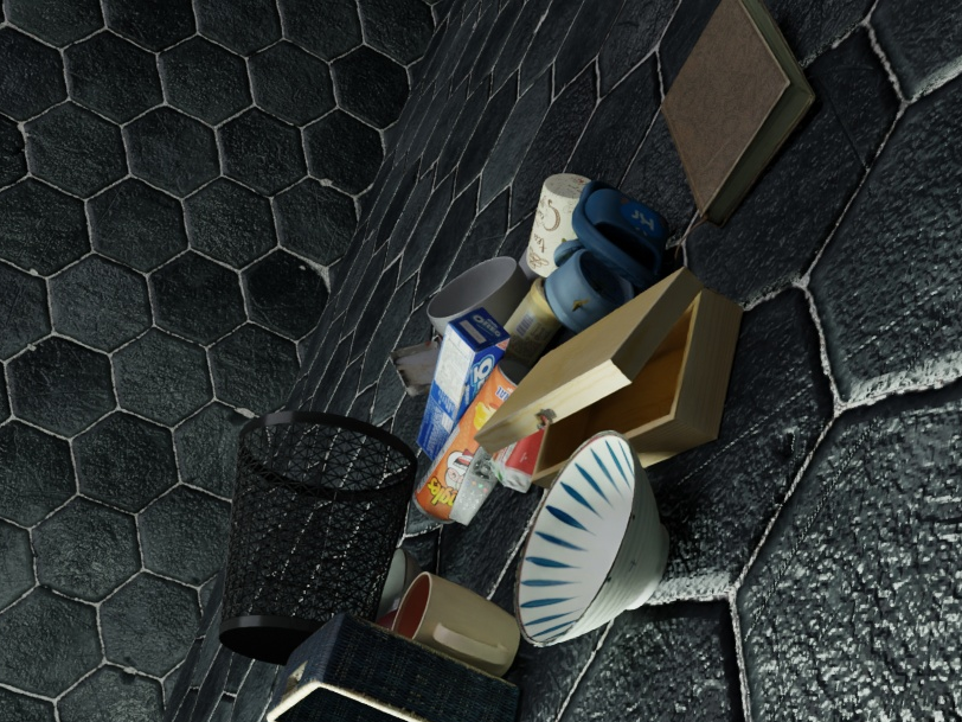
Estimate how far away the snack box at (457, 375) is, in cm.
129.6
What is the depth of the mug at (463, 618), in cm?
101.2
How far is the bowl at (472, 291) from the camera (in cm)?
137.1
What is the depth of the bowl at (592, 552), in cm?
85.7
